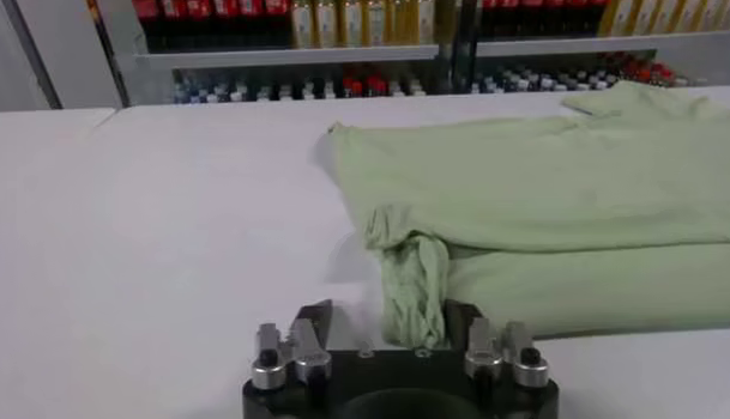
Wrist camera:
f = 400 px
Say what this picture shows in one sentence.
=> A robot gripper is beside a pale green piece of clothing on a white table, with shelves of bottled drinks in the background.
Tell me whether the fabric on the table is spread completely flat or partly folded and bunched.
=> It is partly folded over, with one part bunched up near the gripper.
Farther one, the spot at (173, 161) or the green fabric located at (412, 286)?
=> the spot at (173, 161)
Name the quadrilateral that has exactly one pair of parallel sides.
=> A trapezoid (trapezium in British English).
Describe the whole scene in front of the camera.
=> A light green garment lies partly folded on a white table, with a bunched part close to a black gripper with metal fittings. Behind the table, shelves hold rows of bottles, some with red labels and others holding a yellowish drink.
